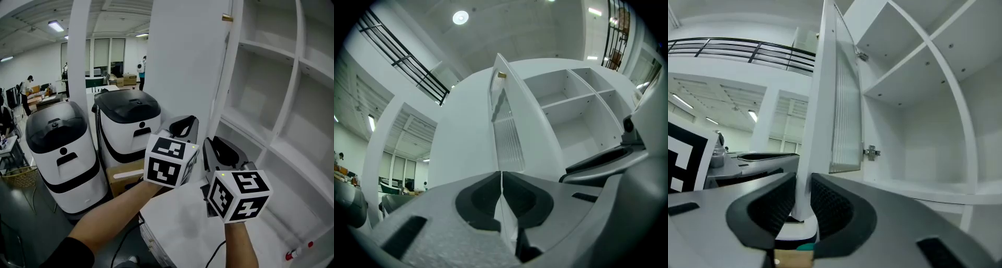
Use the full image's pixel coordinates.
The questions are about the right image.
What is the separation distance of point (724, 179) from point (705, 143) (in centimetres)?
3.1

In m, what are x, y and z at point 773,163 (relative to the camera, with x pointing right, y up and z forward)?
(-0.065, -0.034, 0.109)

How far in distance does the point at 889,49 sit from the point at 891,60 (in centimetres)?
7.1

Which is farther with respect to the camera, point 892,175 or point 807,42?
point 807,42

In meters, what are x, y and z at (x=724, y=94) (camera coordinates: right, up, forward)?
(-2.668, 0.943, 1.762)

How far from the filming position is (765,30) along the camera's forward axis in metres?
1.86

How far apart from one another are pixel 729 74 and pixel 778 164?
2245 mm

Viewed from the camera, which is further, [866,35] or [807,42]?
[807,42]

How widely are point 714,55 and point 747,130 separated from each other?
305.7cm

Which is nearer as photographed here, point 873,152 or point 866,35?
point 873,152

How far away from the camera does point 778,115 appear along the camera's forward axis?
2.75m

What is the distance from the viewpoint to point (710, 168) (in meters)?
0.05

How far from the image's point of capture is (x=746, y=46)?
1458 mm

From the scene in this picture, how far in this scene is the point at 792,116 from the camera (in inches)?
108.30

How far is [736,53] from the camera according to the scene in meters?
1.38

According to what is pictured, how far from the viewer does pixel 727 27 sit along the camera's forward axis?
1323 millimetres

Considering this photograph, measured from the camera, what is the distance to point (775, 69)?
5.133 ft
